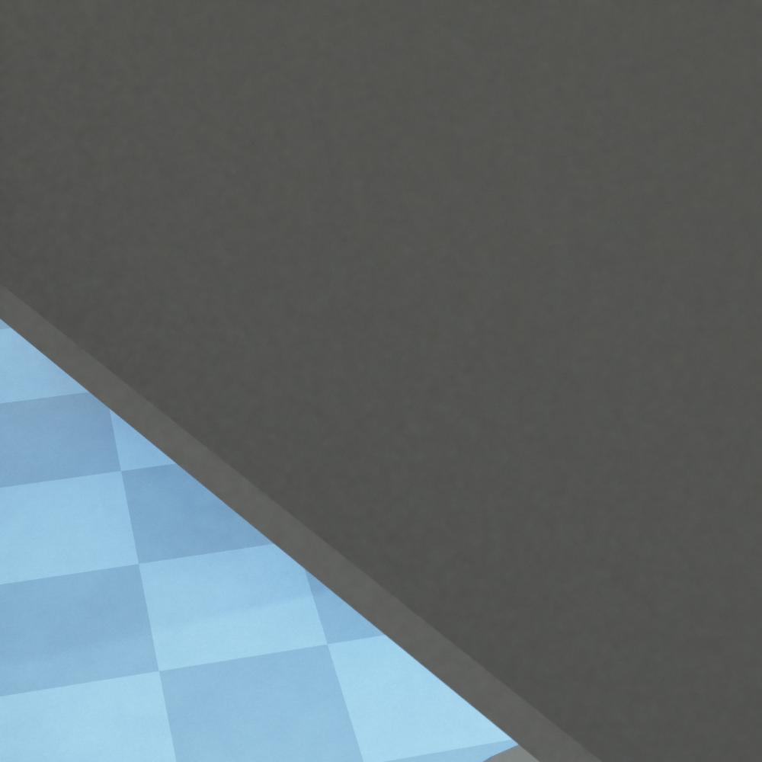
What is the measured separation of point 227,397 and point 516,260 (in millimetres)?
95

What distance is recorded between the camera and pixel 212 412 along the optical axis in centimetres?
33.2

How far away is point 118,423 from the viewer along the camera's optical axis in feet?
1.82

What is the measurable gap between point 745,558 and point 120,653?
0.884ft

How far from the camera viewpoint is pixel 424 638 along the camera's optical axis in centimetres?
30.2

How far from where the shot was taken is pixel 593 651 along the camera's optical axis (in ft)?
0.86

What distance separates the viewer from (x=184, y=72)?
296mm

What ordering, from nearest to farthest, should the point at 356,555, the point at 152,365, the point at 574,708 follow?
the point at 574,708
the point at 356,555
the point at 152,365

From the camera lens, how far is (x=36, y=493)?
525 millimetres

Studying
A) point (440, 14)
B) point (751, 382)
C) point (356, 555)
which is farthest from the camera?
point (356, 555)

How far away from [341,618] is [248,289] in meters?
0.19

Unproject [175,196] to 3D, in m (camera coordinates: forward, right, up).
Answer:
(0.314, -0.036, 0.032)

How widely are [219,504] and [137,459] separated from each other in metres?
0.04

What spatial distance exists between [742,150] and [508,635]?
0.10 m

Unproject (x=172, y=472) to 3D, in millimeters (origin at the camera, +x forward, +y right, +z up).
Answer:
(534, -62, -27)

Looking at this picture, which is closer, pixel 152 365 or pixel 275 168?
pixel 275 168

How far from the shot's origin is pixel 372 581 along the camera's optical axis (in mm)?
309

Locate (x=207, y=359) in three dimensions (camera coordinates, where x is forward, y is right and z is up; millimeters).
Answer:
(326, -31, 4)

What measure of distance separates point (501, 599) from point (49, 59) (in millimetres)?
135

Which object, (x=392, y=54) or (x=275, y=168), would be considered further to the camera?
(x=275, y=168)

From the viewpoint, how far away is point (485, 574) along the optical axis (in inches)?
10.97

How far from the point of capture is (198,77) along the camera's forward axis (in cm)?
29.3

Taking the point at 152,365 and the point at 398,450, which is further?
the point at 152,365
